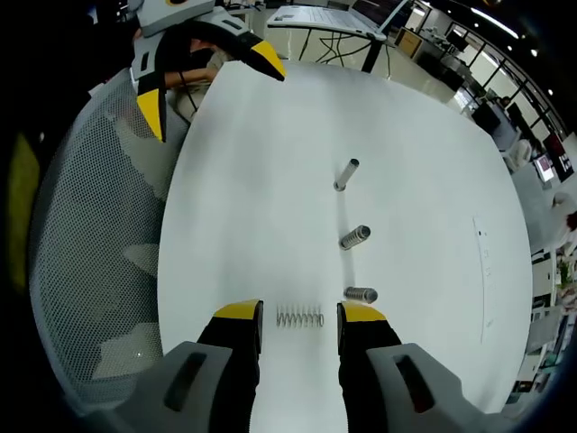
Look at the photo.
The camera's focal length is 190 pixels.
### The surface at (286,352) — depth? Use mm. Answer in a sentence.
The surface at (286,352) appears at a camera distance of 181 mm.

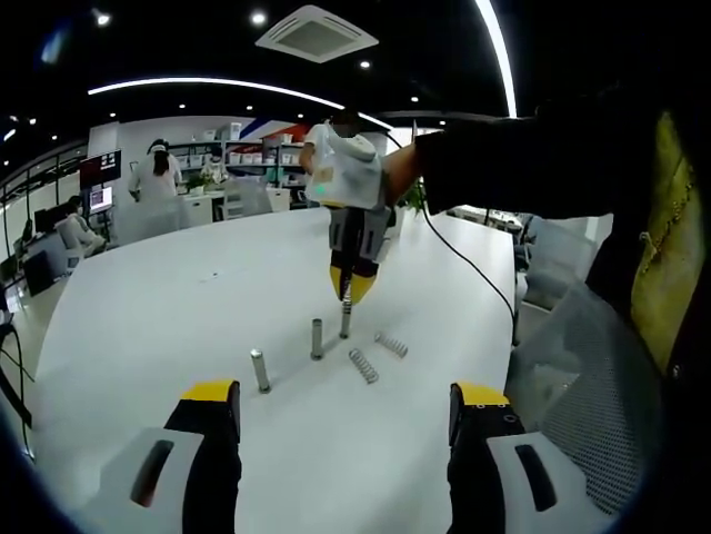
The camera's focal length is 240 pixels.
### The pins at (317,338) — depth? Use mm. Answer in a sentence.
The pins at (317,338) appears at a camera distance of 281 mm.

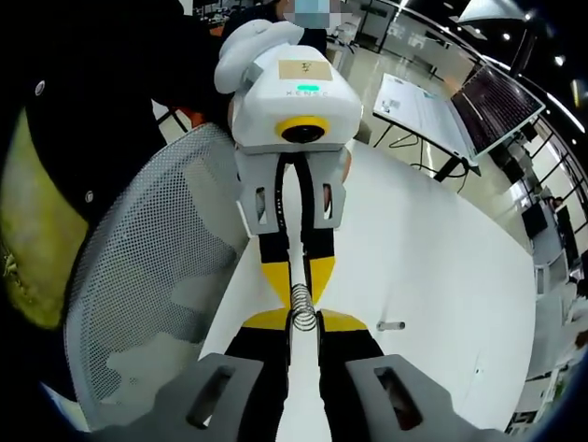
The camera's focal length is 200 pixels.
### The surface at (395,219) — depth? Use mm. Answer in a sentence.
The surface at (395,219) appears at a camera distance of 363 mm.

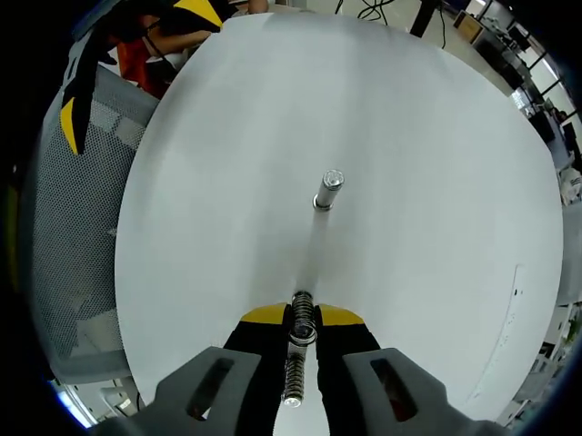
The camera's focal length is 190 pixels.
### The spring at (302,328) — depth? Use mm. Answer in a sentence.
The spring at (302,328) appears at a camera distance of 93 mm.

